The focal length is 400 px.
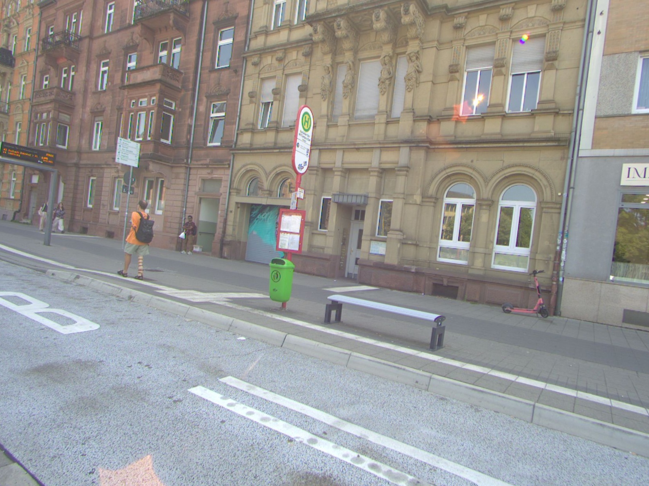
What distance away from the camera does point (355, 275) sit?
1548 cm

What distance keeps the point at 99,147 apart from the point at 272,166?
48.7 ft

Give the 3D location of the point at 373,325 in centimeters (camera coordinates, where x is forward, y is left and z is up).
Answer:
(696, -87, -139)

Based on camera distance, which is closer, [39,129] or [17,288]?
[17,288]

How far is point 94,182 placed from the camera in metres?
26.1

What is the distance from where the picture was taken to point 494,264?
12284 millimetres

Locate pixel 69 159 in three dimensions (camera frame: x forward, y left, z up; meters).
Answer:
(26.90, 16.50, 5.18)

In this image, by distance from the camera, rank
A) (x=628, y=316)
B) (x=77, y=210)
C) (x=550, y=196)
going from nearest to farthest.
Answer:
(x=628, y=316), (x=550, y=196), (x=77, y=210)

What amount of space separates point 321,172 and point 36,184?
25106 millimetres

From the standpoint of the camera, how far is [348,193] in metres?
15.1

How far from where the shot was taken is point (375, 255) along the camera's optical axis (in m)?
13.9

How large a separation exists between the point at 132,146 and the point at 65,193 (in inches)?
498

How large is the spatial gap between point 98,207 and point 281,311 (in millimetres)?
22310

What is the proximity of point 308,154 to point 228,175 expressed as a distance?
39.7ft

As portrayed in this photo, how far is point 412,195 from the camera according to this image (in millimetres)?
13270

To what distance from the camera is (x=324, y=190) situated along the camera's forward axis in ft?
51.7

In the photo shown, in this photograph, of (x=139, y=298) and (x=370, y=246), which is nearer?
(x=139, y=298)

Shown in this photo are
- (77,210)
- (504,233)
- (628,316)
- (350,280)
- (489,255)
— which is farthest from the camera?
(77,210)

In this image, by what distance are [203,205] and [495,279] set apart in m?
14.3

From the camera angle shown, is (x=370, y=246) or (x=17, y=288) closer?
(x=17, y=288)

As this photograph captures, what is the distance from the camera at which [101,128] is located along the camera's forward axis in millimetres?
27810

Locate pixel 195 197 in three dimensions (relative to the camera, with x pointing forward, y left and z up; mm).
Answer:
(19935, 6259, 2147)

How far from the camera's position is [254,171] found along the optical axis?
18.1 metres
